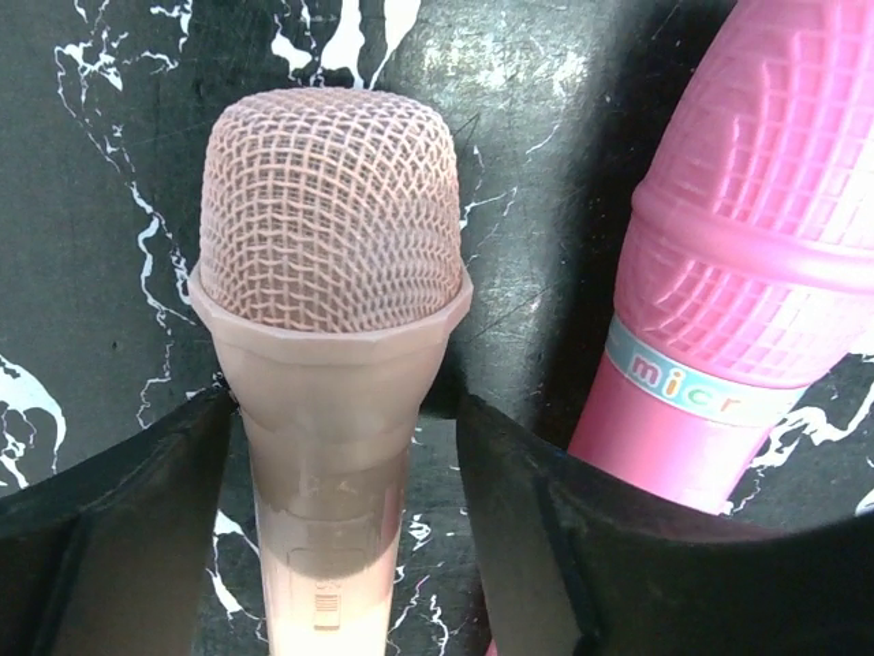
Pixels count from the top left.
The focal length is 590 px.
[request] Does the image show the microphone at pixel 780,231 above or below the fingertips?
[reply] The microphone at pixel 780,231 appears above the fingertips in the image.
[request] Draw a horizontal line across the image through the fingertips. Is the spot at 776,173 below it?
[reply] No.
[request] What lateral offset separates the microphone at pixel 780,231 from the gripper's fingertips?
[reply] Approximately 6.9 cm right.
